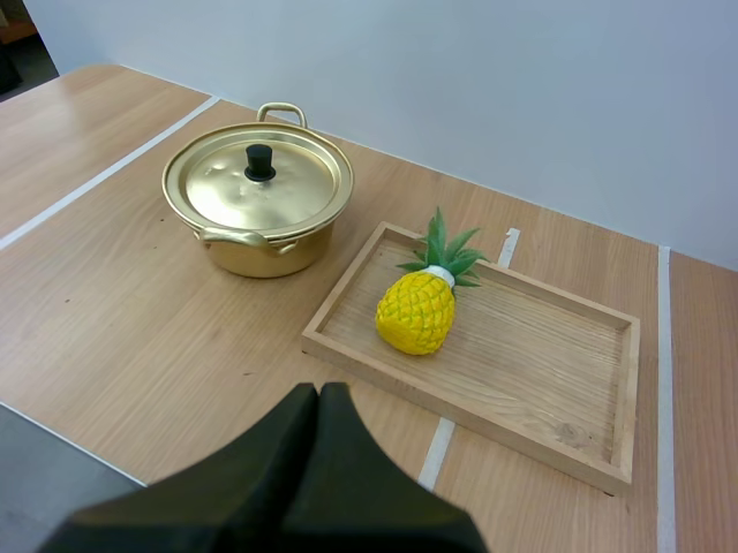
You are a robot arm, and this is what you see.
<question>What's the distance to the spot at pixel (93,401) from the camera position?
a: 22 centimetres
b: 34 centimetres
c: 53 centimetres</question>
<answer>b: 34 centimetres</answer>
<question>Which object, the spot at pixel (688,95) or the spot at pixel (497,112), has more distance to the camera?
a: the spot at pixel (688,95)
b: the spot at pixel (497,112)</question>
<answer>b: the spot at pixel (497,112)</answer>
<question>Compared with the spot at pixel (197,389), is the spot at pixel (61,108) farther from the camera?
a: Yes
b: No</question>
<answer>a: Yes</answer>
